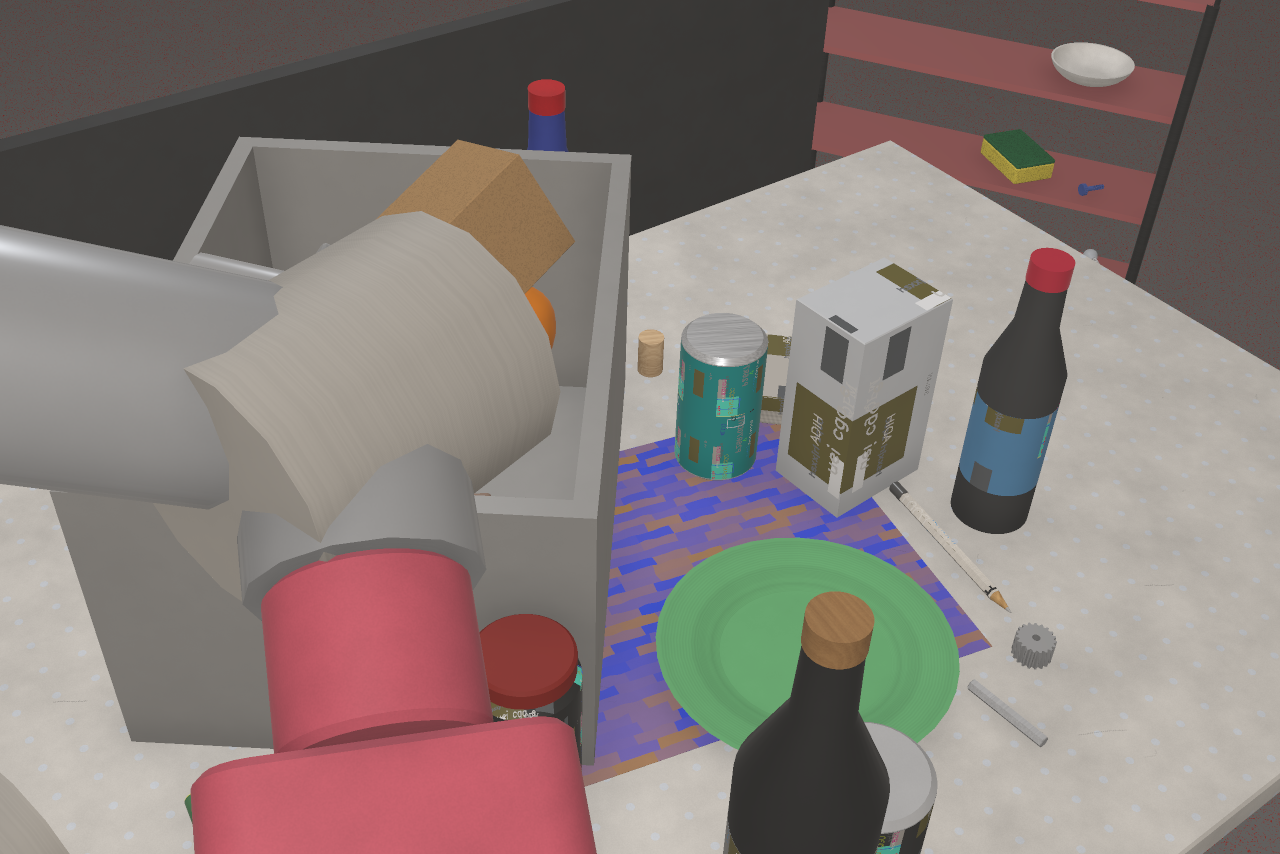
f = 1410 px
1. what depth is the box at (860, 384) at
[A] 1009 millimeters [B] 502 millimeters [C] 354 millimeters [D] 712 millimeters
[A] 1009 millimeters
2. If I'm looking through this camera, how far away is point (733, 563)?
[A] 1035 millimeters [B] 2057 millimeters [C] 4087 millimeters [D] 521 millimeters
[A] 1035 millimeters
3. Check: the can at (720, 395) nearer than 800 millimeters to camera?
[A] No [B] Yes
[A] No
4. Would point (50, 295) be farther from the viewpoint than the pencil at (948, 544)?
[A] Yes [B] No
[B] No
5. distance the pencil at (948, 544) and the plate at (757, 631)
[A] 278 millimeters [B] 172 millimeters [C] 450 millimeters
[B] 172 millimeters
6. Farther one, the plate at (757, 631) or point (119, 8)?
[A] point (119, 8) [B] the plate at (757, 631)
[A] point (119, 8)
